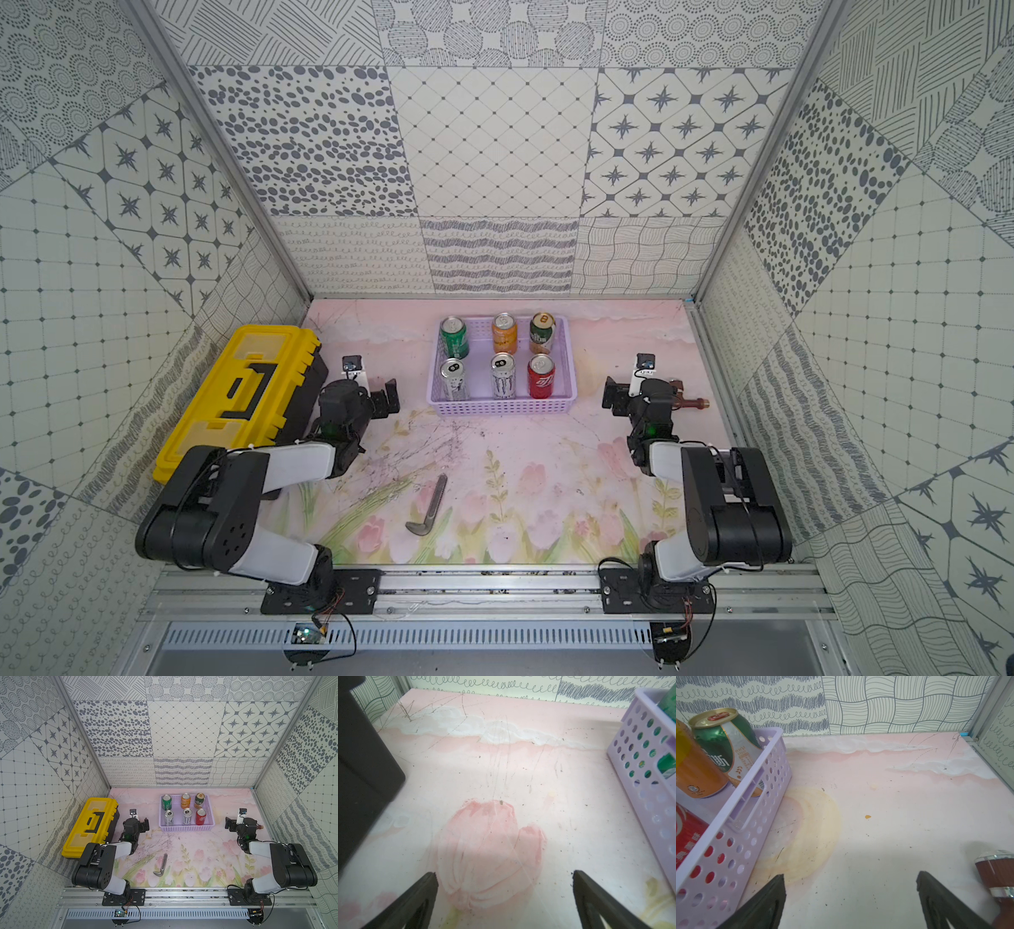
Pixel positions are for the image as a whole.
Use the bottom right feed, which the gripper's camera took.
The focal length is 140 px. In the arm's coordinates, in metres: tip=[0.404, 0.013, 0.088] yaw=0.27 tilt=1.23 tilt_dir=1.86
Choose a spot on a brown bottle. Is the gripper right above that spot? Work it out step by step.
Brown bottle: at (1009, 880)
Where the gripper would land: (853, 904)
Gap right in the image ≈ 0.139 m
Gap up in the image ≈ 0.011 m
Image right, in the arm's axes = (cos(yaw), sin(yaw)) = (cos(0.27), sin(0.27)) = (0.964, 0.267)
Image up, in the arm's axes = (-sin(yaw), cos(yaw)) = (-0.267, 0.964)
Move = gap right × image right + gap up × image up = 0.139 × (0.964, 0.267) + 0.011 × (-0.267, 0.964) = (0.131, 0.048) m
Target = tip + move = (0.404, 0.013) + (0.131, 0.048) = (0.535, 0.061) m
Length of the move = √(0.131² + 0.048²) = 0.140 m
Lined up (within 0.02 m)? 0.140 ≥ 0.02, so no
